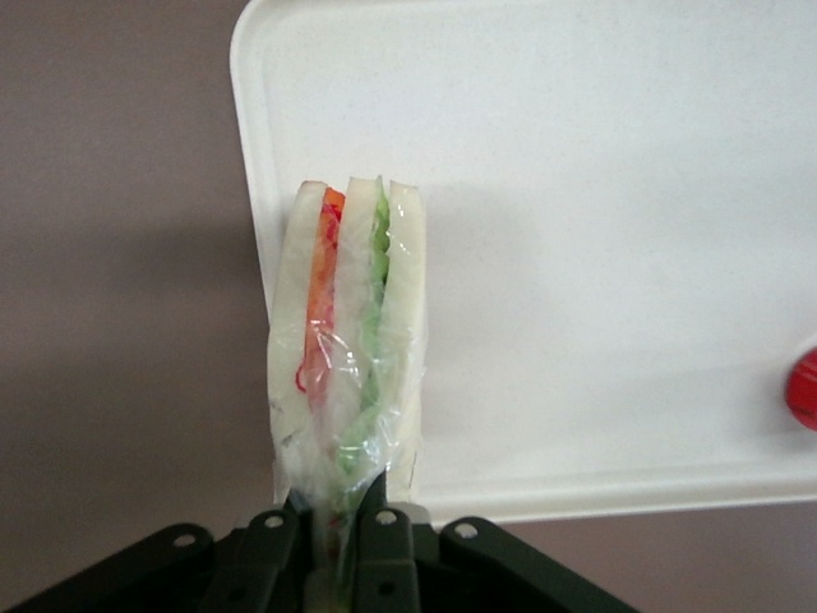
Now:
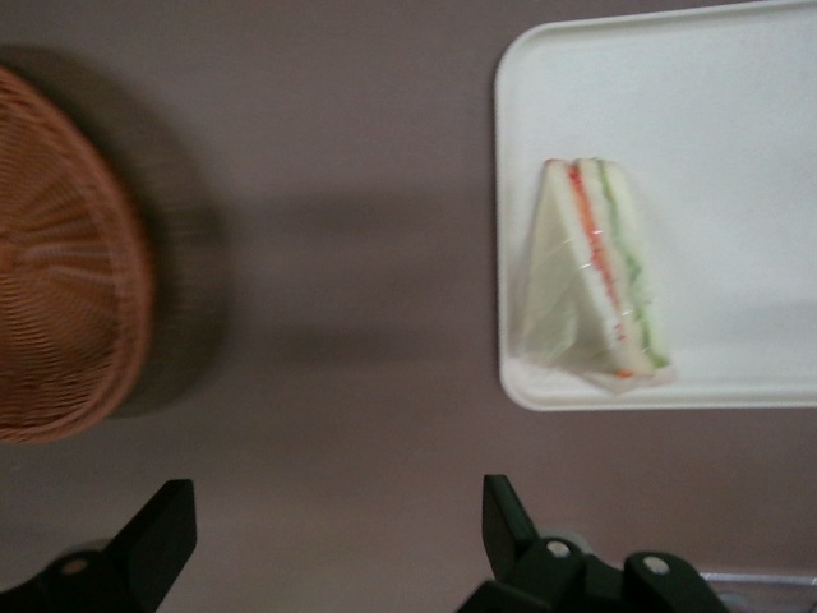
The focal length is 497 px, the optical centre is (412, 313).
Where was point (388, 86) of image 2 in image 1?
[80, 71]
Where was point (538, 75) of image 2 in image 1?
[298, 57]
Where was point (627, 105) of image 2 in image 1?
[432, 101]
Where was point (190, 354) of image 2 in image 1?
out of view
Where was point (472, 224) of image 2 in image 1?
[235, 273]
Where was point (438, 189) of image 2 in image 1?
[178, 225]
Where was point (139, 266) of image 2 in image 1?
out of view
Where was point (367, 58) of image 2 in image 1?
[37, 26]
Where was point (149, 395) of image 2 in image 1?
out of view
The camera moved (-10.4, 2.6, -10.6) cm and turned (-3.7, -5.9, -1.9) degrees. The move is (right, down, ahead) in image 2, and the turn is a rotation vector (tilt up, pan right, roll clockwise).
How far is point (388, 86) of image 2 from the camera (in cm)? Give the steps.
Same point in image 1: (80, 71)
Lens distortion: small
Corrected for the turn = (80, 71) rotated by (3.7, 5.9, 1.9) degrees = (148, 36)
Shift in x = 148 - 388 = -240 px
Pixels from centre = 148 - 412 = -264 px
Depth = (focal length * move right - pixels from centre * move ahead) / shift = (497 * (-10.4) - (-264) * (-10.6)) / (-240) = (-5168.8 - 2798.4) / (-240) = -7967.2 / (-240) = 33.2 cm
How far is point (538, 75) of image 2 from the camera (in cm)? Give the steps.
Same point in image 1: (298, 57)
Lens distortion: small
Corrected for the turn = (298, 57) rotated by (3.7, 5.9, 1.9) degrees = (357, 17)
Shift in x = 357 - 538 = -181 px
Pixels from centre = 357 - 412 = -55 px
Depth = (focal length * move right - pixels from centre * move ahead) / shift = (497 * (-10.4) - (-55) * (-10.6)) / (-181) = (-5168.8 - 583) / (-181) = -5751.8 / (-181) = 31.8 cm
